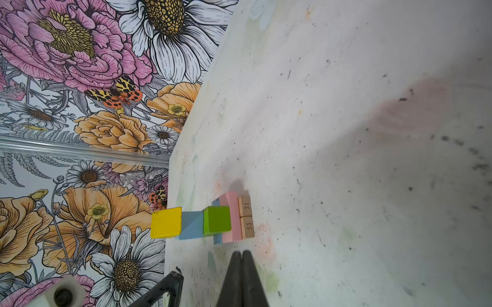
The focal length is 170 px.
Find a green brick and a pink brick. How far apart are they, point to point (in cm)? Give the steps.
Green brick: pixel (216, 214), depth ≈ 21.2 cm
Pink brick: pixel (228, 199), depth ≈ 23.0 cm
Offset in the image plane ≈ 1.9 cm
Depth offset = 23.0 - 21.2 = 1.8 cm
Total distance = √(offset in the image plane² + depth offset²) = √(1.9² + 1.8²) = 2.6 cm
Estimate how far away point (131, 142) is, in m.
0.735
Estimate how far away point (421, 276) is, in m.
0.094
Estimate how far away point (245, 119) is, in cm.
27.4
